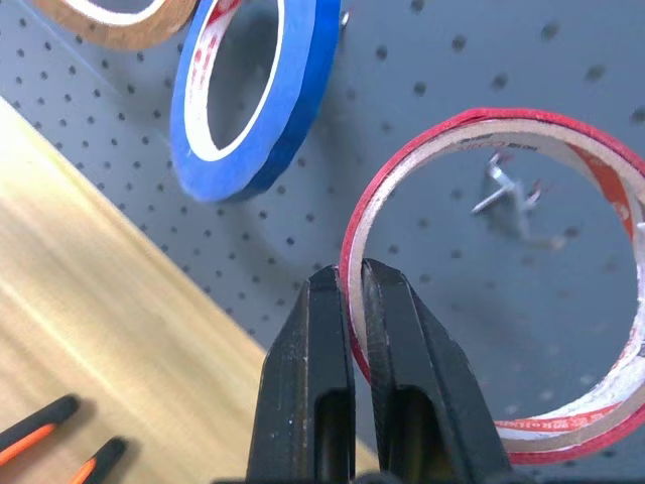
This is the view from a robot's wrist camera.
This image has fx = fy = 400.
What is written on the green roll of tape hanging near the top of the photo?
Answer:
There is no green roll there; the roll of tape near the top is blue, with another brown one beside it.
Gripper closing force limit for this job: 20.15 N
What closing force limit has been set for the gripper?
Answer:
The gripper's closing force limit is 20.15 N.
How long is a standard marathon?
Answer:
A standard marathon is 42.195 kilometres long, or about 26.2 miles.
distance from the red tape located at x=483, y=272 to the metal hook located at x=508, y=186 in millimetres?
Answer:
49 mm.
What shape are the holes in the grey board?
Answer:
Small and round
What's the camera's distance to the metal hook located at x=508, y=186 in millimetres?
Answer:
182 mm.
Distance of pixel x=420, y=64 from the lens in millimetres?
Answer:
177 mm.
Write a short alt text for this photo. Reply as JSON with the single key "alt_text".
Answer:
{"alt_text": "Dark gripper jaws holding a roll of tape in front of a grey pegboard, with more rolls and a wooden surface nearby"}
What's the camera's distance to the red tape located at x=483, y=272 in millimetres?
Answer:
207 mm.
